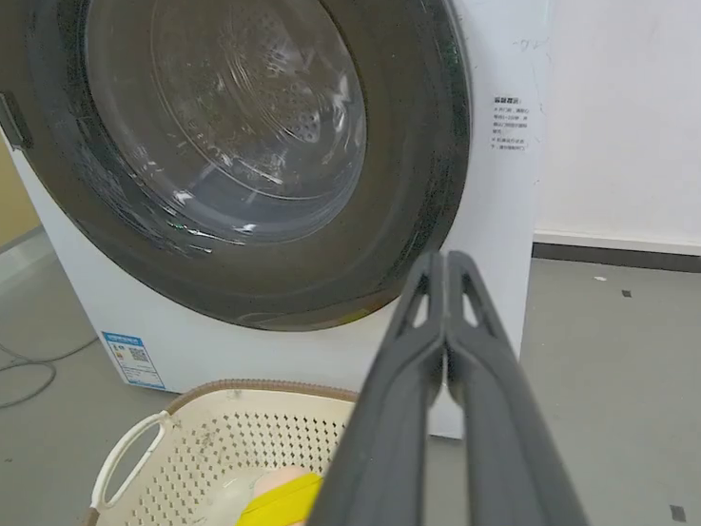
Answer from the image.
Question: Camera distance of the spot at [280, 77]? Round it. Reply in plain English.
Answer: The distance between the camera and the spot at [280, 77] comes out to 49 centimetres.

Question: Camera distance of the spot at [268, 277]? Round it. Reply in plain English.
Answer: The distance between the camera and the spot at [268, 277] comes out to 54 centimetres.

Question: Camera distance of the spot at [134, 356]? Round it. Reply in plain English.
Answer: The distance between the camera and the spot at [134, 356] comes out to 76 centimetres.

